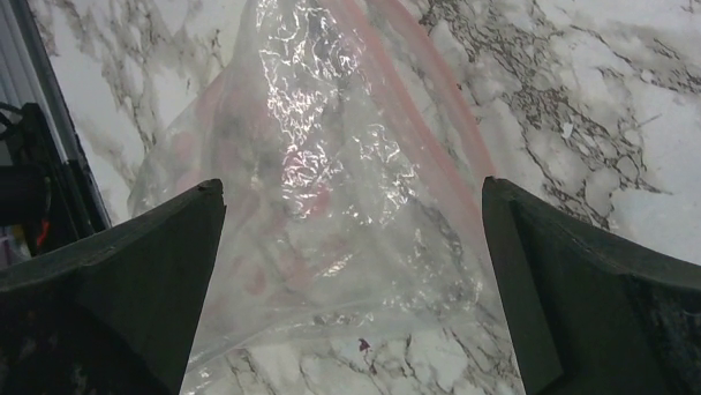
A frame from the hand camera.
**Question:** In the left-right direction, how far is the bag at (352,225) from the fingers? Give it in cm.
**Answer:** Left 0.8 centimetres

**Question:** How much approach distance remains between the fingertips and the bag?
[A] 7.1 centimetres
[B] 10.1 centimetres
**Answer:** A

